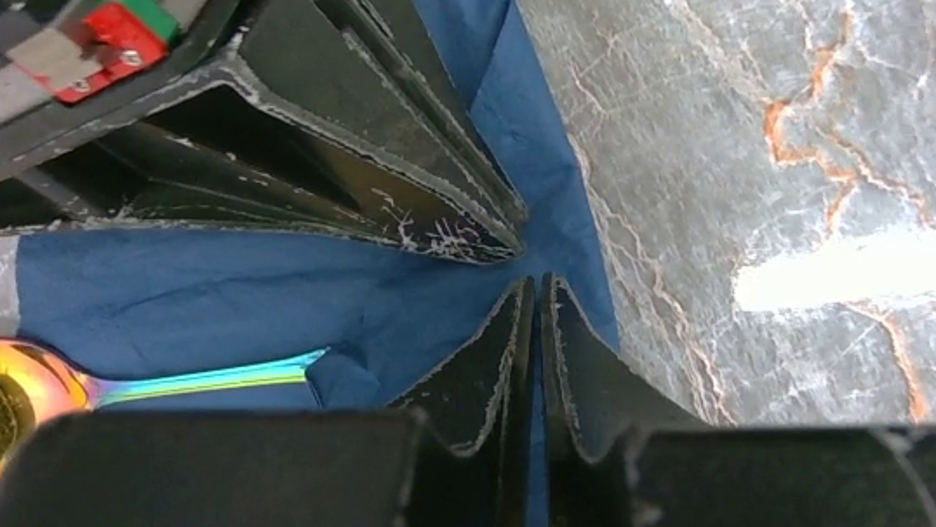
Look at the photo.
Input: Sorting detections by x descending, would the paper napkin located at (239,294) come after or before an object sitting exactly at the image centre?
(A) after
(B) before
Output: A
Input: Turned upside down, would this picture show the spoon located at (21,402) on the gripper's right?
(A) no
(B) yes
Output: B
